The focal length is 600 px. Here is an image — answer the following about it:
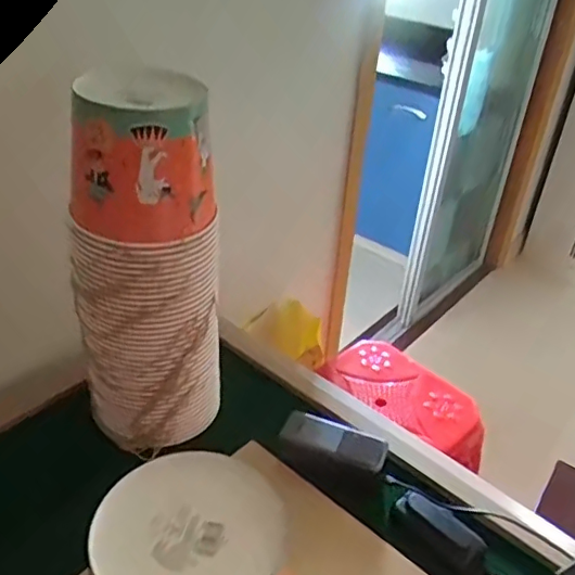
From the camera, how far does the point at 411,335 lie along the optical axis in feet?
7.80

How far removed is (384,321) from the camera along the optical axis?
7.622ft

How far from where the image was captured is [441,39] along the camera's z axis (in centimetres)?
229.7

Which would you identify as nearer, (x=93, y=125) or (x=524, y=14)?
(x=93, y=125)

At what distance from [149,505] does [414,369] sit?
77.9cm

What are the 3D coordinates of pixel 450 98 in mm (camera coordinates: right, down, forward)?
(569, -660, 2107)

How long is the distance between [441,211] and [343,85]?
1279 mm

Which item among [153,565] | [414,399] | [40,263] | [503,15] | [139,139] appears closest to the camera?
[153,565]

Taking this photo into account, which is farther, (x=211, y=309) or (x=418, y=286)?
(x=418, y=286)

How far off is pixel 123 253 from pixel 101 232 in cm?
3.0

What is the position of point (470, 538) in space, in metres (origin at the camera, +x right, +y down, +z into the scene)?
(0.205, 0.282, 0.680)

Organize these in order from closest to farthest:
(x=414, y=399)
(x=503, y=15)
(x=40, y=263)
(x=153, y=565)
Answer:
(x=153, y=565) → (x=40, y=263) → (x=414, y=399) → (x=503, y=15)

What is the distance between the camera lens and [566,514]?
3.694ft

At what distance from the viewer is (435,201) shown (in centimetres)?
224.3

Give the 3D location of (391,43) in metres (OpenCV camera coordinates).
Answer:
(0.451, -1.060, 2.633)

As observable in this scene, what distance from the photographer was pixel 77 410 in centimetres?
90.3

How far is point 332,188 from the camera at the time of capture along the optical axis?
153.9cm

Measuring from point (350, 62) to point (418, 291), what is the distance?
108.0 centimetres

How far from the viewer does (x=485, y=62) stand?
2030 mm

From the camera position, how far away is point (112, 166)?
1.888ft

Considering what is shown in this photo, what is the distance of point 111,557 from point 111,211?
1.089 feet

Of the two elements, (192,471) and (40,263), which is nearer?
(192,471)

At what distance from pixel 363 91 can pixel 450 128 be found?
2.802 ft
